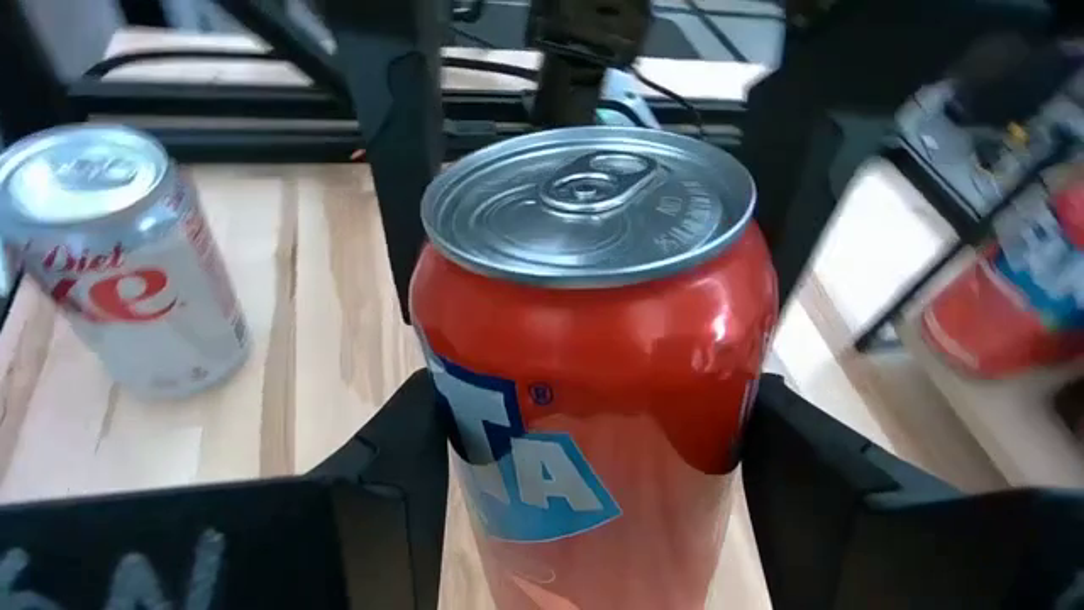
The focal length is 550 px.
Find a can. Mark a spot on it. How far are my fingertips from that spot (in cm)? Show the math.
Where the fingertips would meet: pixel (600, 402), depth ≈ 10.9 cm
Can: pixel (597, 302), depth ≈ 7.4 cm
Ahead = object depth - fingertip depth = 7.4 - 10.9 = -3.5 cm
Right of the fingertips ≈ -0.4 cm
Down from the fingertips ≈ -1.9 cm
Straight-line distance = sqrt(ahead^2 + right^2 + down^2) = sqrt((-3.5)^2 + (-0.4)^2 + (-1.9)^2) = 4.0 cm
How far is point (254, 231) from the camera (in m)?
0.346
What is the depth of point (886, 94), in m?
0.107
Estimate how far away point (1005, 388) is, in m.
0.324
